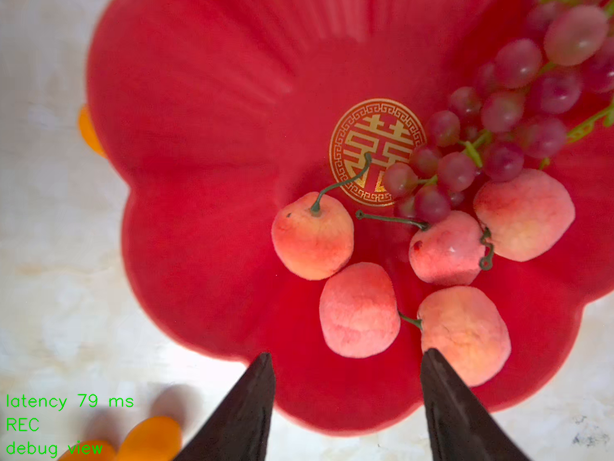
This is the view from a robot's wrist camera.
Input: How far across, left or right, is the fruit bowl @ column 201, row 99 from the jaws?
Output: It comes to 2.8in left.
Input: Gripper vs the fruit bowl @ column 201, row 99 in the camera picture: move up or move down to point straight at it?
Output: I'd say up.
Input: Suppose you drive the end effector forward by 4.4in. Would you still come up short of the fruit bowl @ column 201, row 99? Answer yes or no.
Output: No
